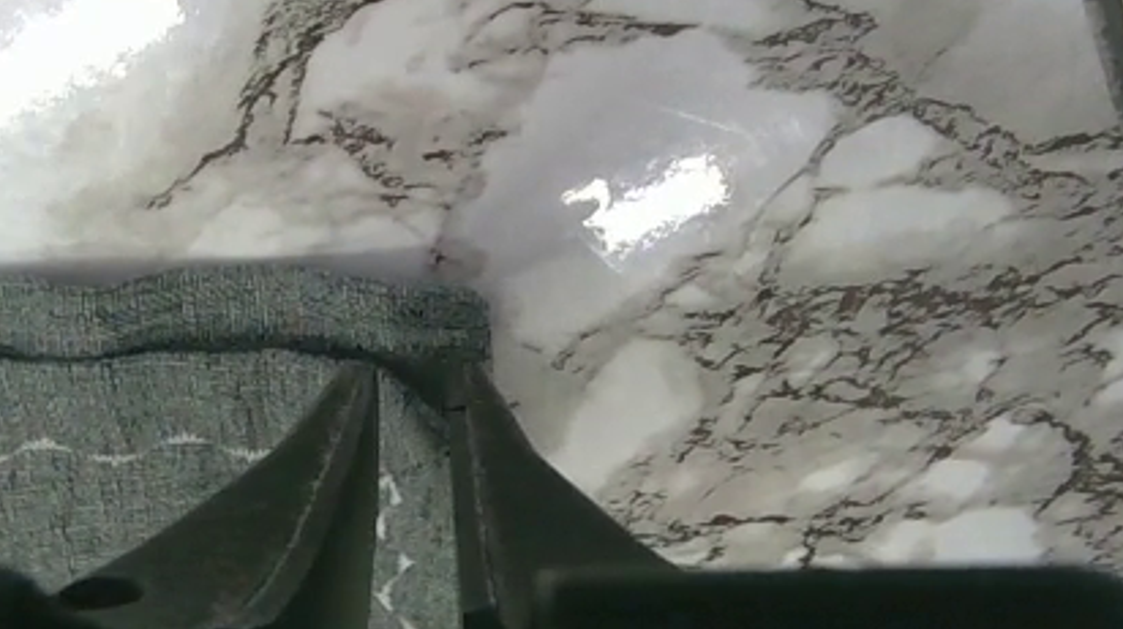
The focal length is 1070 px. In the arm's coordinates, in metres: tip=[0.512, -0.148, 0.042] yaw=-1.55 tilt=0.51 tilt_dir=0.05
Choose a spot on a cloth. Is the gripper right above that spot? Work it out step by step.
Cloth: pixel (28, 426)
Going straight down, the gripper lands at: (419, 332)
Offset right in the picture ≈ -0.064 m
Offset up in the picture ≈ -0.017 m
Picture right, in the arm's axes = (cos(yaw), sin(yaw)) = (cos(-1.55), sin(-1.55)) = (0.021, -1.000)
Picture up, in the arm's axes = (-sin(yaw), cos(yaw)) = (1.000, 0.021)
Move = offset right × picture right + offset up × picture up = -0.064 × (0.021, -1.000) + (-0.017) × (1.000, 0.021) = (-0.018, 0.064) m
Goal = tip + move = (0.512, -0.148) + (-0.018, 0.064) = (0.494, -0.084) m
Length of the move = √((-0.018)² + 0.064²) = 0.066 m
Lined up (within 0.02 m)? 0.066 ≥ 0.02, so no
